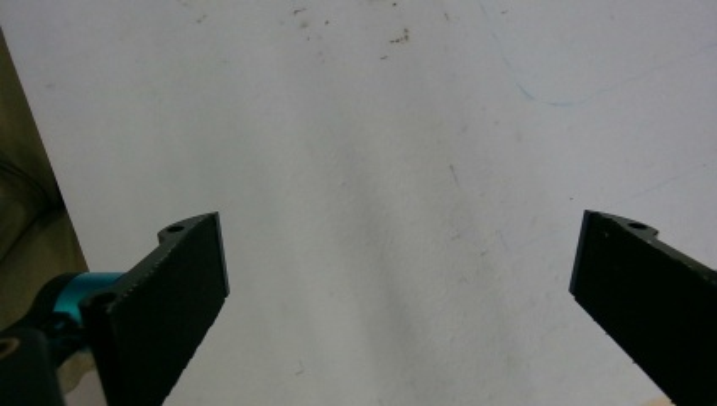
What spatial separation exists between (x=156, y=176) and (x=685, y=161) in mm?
350

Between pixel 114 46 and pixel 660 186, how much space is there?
0.374m

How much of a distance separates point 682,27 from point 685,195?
11.5 centimetres

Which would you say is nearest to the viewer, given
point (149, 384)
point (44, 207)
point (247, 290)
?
point (149, 384)

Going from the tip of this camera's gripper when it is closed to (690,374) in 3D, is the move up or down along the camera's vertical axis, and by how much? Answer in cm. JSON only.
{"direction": "down", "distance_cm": 2.5}

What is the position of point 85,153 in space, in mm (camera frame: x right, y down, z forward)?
(-175, -32, 234)

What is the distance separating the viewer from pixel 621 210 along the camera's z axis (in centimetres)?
24.2

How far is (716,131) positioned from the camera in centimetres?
24.7

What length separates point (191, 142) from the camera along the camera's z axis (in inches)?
9.30

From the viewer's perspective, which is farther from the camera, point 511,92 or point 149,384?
point 511,92

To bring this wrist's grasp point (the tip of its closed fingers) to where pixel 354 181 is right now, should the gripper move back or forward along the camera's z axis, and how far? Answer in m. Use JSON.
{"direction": "forward", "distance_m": 0.125}

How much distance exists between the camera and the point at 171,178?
23.4 cm

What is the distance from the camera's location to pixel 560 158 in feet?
0.797

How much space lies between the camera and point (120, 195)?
23.3 centimetres

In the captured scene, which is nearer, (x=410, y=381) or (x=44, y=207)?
(x=410, y=381)

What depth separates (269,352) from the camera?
0.230m

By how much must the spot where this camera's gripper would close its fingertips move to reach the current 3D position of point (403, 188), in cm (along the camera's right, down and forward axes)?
(2.1, -1.6, 12.6)

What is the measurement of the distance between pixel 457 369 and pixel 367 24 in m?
0.232

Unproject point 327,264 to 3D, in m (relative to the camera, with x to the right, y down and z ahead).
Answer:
(-0.020, 0.040, 0.234)

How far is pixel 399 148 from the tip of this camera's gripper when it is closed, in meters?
0.136

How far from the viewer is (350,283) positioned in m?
0.234

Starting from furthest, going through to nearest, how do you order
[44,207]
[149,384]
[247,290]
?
1. [44,207]
2. [247,290]
3. [149,384]

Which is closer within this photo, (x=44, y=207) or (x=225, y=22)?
(x=225, y=22)

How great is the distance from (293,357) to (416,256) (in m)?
0.101

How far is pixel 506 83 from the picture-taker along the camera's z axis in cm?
24.5

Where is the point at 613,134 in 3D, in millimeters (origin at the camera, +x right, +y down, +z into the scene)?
(171, -46, 245)

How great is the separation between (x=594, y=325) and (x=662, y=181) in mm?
107
